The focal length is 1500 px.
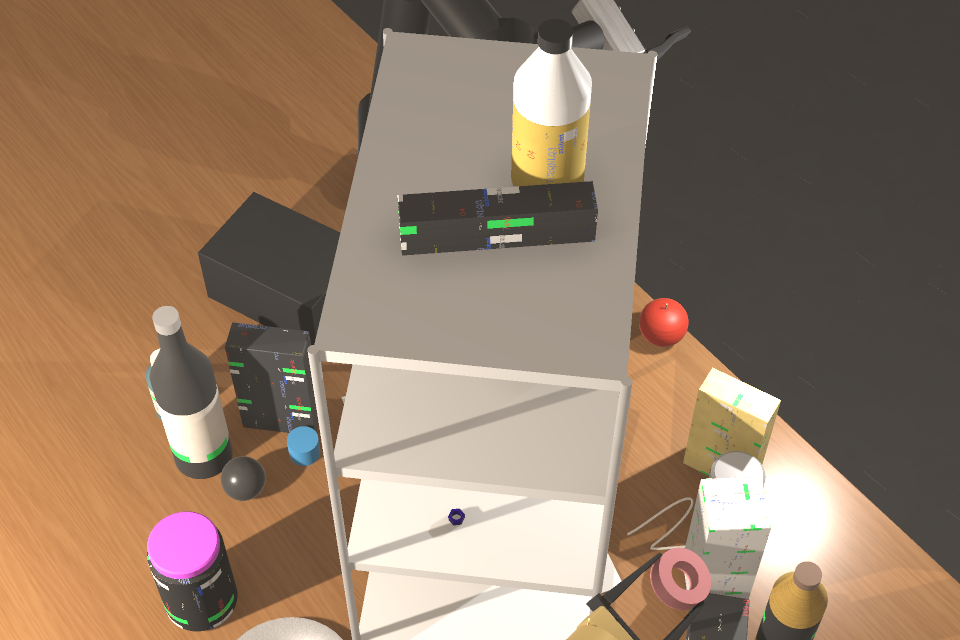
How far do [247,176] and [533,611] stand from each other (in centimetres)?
83.3

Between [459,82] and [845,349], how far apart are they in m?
1.774

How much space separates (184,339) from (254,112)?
2.218 ft

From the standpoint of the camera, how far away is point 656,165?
3.394 metres

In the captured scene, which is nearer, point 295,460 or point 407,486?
point 407,486

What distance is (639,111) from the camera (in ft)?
4.904

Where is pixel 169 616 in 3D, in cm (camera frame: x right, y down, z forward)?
(-37.5, 35.8, 181.5)

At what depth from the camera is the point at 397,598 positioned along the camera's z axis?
5.996 feet

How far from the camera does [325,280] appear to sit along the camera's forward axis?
2.017 meters

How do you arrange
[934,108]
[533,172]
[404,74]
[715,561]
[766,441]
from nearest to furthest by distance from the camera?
1. [533,172]
2. [404,74]
3. [715,561]
4. [766,441]
5. [934,108]

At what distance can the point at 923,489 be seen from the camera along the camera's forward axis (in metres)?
2.889

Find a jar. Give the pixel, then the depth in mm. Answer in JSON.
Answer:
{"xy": [192, 571], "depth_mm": 1704}

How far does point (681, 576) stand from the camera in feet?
6.117

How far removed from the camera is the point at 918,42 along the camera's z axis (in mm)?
3637

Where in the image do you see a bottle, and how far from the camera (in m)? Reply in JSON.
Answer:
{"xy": [188, 401], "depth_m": 1.805}

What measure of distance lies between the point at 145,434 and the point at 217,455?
128 millimetres

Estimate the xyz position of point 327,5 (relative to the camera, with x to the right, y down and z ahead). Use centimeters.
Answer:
(-25.3, -52.2, 249.2)

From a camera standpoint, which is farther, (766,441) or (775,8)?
(775,8)

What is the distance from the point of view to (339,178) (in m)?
2.261
